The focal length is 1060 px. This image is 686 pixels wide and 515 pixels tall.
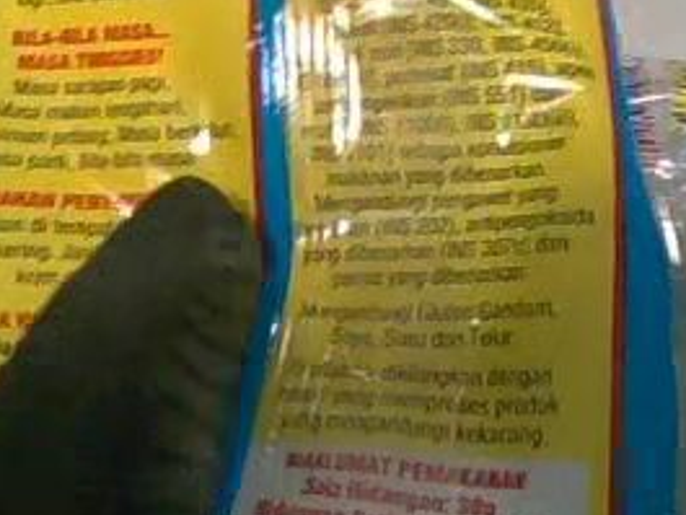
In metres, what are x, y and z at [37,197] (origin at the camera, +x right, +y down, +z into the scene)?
(-0.032, -0.006, 0.112)

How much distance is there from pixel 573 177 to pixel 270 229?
3.0 cm

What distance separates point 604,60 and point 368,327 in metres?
0.035

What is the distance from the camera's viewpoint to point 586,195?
9.7 centimetres

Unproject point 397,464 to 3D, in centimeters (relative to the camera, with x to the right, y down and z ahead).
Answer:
(0.5, 1.8, 9.6)

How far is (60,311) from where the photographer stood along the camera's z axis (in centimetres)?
8.4

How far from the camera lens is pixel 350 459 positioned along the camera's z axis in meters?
0.097

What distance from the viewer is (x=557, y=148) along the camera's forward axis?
0.322 ft

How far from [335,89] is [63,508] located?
54mm

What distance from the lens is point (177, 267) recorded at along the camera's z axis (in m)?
0.090

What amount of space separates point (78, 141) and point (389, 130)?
0.033 m

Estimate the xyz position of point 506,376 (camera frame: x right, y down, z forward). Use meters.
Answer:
(0.015, 0.011, 0.095)

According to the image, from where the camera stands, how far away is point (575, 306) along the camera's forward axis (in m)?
0.095

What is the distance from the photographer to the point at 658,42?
0.124 metres

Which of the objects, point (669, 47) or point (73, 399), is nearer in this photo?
point (73, 399)

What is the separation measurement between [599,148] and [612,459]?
0.028 meters

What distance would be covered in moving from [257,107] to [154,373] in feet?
0.121

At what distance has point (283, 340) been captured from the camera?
0.102 meters

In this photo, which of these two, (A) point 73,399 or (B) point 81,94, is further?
(B) point 81,94

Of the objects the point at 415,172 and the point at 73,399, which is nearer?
the point at 73,399

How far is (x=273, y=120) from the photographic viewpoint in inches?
4.22
